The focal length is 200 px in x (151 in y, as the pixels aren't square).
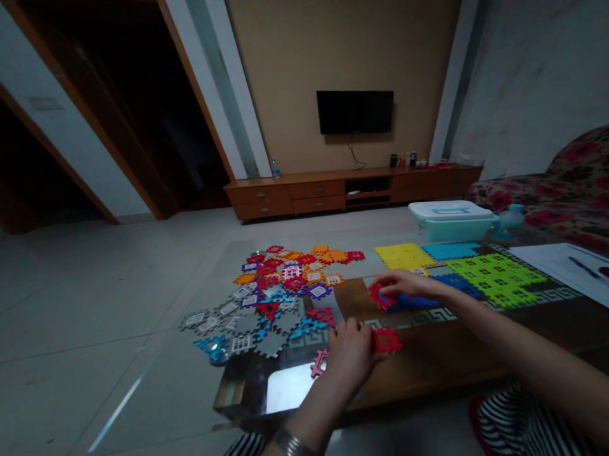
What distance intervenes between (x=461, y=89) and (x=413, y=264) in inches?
102.25

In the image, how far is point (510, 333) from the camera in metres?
0.23

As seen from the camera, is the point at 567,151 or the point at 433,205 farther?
the point at 567,151

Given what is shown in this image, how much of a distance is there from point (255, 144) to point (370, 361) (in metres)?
2.14

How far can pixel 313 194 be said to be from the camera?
1921 mm

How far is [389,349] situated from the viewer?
0.35 meters

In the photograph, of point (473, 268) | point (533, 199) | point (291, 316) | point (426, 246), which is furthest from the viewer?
point (533, 199)

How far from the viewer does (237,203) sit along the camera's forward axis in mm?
1871

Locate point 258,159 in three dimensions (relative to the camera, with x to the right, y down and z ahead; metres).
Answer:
(-0.419, -0.877, 2.004)

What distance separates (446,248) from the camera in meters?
0.61

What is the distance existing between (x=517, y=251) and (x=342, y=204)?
1579 millimetres

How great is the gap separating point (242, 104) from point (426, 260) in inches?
79.18

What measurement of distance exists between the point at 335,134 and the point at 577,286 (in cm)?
217.6

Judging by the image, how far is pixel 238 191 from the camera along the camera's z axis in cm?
181.6

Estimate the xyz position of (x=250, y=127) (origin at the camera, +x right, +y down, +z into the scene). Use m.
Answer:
(-0.454, -1.161, 1.824)

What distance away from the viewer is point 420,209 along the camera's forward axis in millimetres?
685

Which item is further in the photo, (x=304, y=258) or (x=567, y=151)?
(x=567, y=151)

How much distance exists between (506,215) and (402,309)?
1.794ft

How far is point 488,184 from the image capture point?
3.456 feet

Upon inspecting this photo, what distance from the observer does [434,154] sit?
7.115ft

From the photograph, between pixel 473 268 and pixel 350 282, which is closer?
pixel 473 268

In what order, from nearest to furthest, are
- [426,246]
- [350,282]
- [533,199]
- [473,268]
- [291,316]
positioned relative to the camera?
1. [291,316]
2. [473,268]
3. [426,246]
4. [350,282]
5. [533,199]

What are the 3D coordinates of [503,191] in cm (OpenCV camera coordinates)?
(118.1, -28.6, 100.5)
